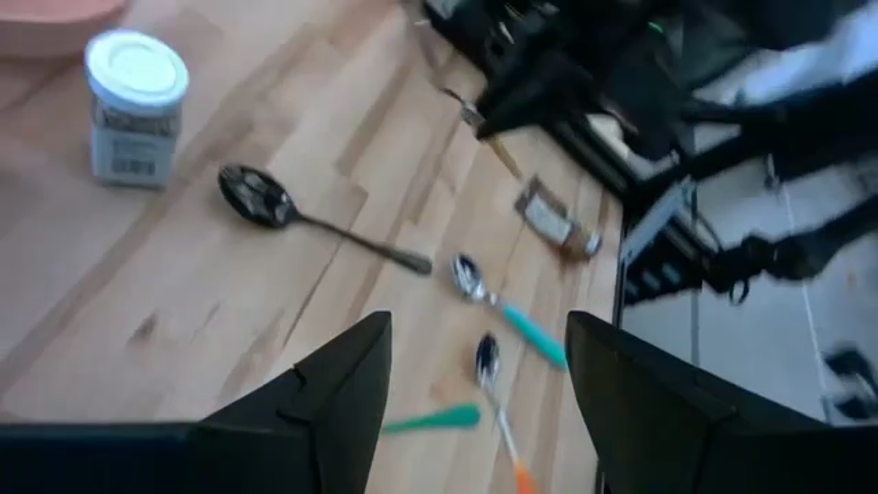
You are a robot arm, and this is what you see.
If the rule is 'grab the small jar located at (135, 69) unless it is farther from the camera than the spoon located at (464, 269)', should the small jar located at (135, 69) be grabbed?
yes
If you cut out the spoon located at (464, 269) and the small jar located at (135, 69) and pasted them in a row reversing their left-to-right order, which would be leftmost, the spoon located at (464, 269) or the small jar located at (135, 69)?
the spoon
If the small jar located at (135, 69) tows the spoon located at (464, 269) behind it, which way is the pair heading in the image, left or right?
left
Does a band rising from the image's bottom edge touch the small jar located at (135, 69) before it touches the spoon located at (464, 269)?
no
Cutting a taut straight cable from the camera to each object, which object, the spoon located at (464, 269) or the small jar located at (135, 69), gets the longer cable?
the spoon
